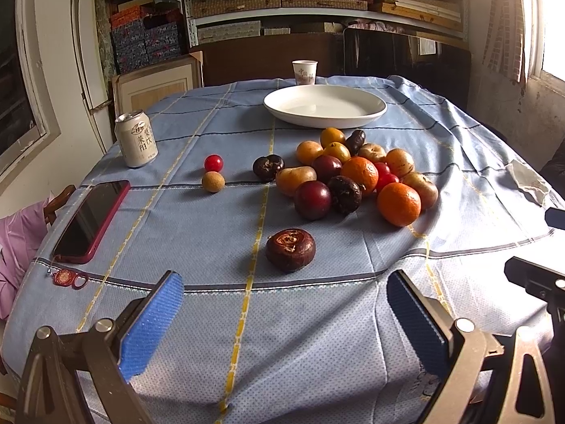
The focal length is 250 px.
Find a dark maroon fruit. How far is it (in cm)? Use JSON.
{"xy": [289, 248], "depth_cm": 19.4}
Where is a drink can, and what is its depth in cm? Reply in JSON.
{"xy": [134, 133], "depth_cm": 34.2}
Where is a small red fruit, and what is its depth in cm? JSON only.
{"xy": [212, 162], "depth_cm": 33.5}
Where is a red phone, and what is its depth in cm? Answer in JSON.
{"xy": [77, 245], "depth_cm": 23.0}
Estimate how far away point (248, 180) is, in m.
0.328
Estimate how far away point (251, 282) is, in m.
0.192
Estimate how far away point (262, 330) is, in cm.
15.5
